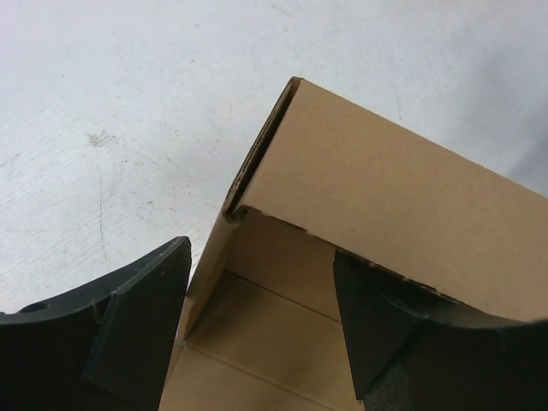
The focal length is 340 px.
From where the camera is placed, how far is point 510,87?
0.36 meters

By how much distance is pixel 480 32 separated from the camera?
0.38 m

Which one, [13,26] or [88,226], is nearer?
[88,226]

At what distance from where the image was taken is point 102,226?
0.824 feet

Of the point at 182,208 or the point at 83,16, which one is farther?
the point at 83,16

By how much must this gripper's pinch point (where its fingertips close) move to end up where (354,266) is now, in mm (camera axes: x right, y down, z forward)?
(33, 2, -36)

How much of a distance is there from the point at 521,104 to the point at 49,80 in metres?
0.46

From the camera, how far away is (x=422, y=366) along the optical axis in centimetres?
6.4

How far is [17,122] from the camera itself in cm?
25.9

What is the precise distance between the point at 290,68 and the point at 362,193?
24.2cm

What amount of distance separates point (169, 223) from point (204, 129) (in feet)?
0.28

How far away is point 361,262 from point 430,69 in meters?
0.32

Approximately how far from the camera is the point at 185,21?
310mm

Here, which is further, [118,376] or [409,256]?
[409,256]

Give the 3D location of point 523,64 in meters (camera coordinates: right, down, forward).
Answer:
(0.284, -0.164, 0.376)

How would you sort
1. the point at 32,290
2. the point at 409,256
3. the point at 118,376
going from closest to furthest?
the point at 118,376 < the point at 409,256 < the point at 32,290

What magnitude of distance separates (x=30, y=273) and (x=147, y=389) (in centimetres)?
18.8

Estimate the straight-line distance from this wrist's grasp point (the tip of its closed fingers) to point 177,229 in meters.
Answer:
0.13

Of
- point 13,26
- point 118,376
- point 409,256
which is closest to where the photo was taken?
point 118,376

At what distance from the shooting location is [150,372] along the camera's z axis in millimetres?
103

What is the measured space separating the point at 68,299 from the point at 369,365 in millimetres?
81

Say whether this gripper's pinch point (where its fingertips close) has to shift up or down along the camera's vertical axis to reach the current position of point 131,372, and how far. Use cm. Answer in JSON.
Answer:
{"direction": "down", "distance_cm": 2.7}

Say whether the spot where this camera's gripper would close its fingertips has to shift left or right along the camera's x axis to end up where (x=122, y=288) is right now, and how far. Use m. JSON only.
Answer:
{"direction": "left", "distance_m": 0.035}

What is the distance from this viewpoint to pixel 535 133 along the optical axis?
353 mm

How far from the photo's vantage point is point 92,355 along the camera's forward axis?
7.0cm

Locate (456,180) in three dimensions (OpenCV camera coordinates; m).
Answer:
(0.068, -0.011, 0.123)

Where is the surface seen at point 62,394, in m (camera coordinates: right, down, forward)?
(-0.041, 0.036, 0.065)
